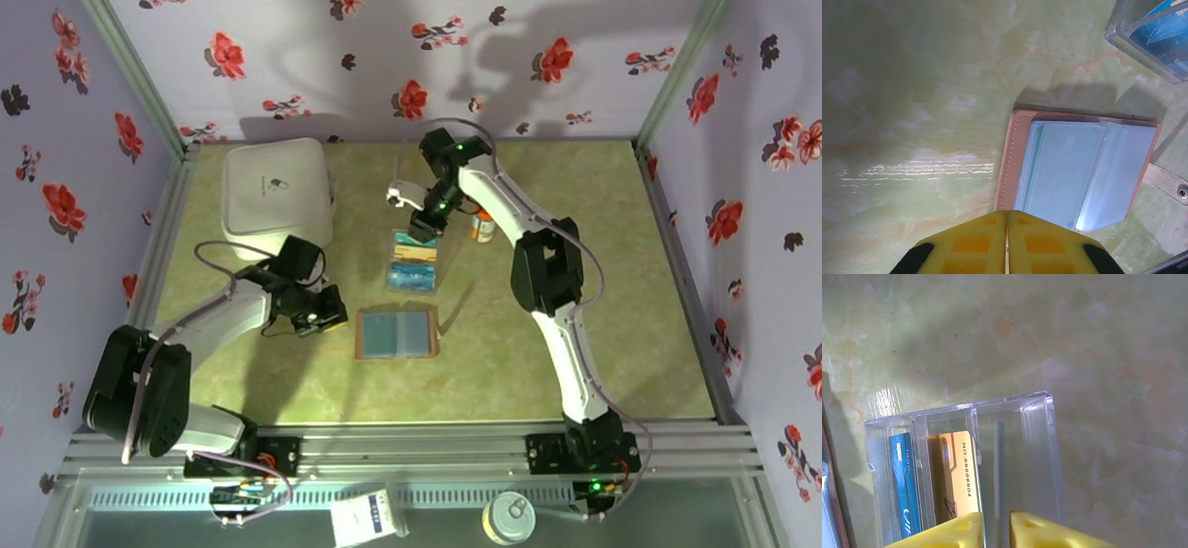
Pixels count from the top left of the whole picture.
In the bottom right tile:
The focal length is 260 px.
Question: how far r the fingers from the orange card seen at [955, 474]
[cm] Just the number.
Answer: 4.3

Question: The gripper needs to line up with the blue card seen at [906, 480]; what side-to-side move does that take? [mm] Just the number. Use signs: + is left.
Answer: +50

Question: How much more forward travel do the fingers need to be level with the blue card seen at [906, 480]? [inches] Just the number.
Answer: 2.0

